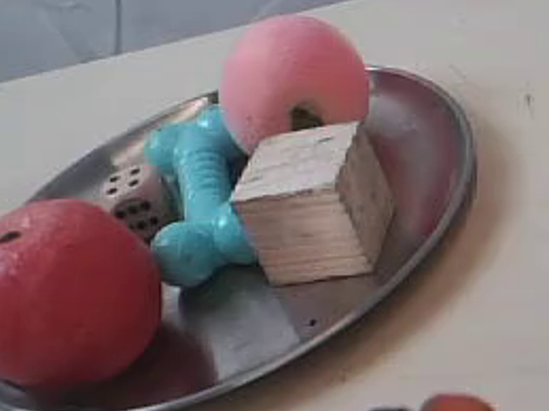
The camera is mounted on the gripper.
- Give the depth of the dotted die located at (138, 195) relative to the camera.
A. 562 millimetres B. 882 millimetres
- A
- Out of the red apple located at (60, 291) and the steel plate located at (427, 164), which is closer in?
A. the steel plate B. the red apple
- B
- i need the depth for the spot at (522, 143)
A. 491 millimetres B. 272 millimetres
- A
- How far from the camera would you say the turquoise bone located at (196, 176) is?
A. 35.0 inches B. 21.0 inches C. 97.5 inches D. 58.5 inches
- B
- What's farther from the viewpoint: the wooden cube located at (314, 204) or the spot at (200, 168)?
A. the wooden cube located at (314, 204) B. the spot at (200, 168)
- B
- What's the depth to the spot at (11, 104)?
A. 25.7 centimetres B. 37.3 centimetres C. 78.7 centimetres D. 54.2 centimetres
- C
